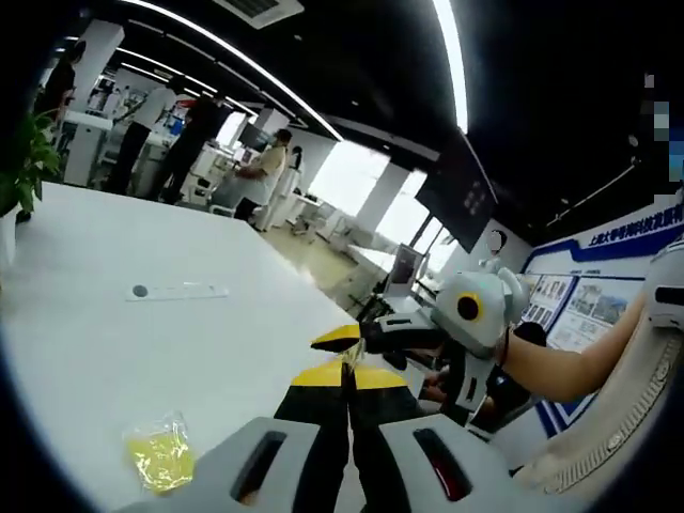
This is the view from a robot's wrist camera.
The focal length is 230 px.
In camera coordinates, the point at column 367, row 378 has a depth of 0.08 meters.
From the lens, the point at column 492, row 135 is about 2.15 meters away.
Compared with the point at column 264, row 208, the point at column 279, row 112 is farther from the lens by 1.86 meters.
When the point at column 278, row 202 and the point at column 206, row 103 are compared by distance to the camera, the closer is the point at column 206, row 103.
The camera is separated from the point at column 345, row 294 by 3.39 meters.
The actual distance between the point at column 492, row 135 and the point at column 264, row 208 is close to 3.68 meters.
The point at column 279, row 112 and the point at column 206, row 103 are 4.42 meters apart.
